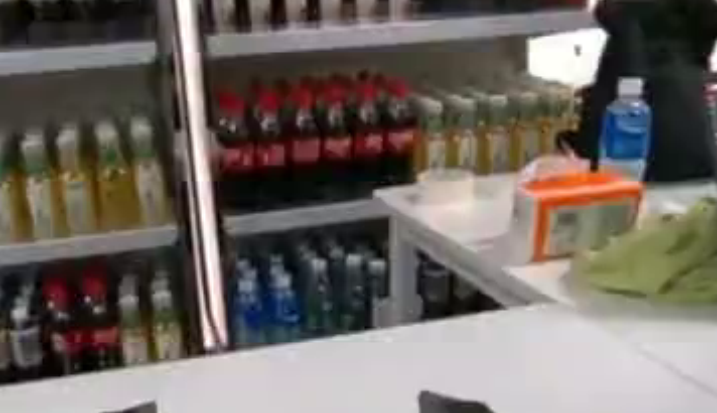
The distance between the lens and pixel (x=61, y=226) is 4.1 feet.
The camera sees pixel (x=303, y=27) at a depth of 4.5 feet.
The estimated distance from pixel (x=552, y=27) to pixel (x=248, y=224) is 2.6 feet.
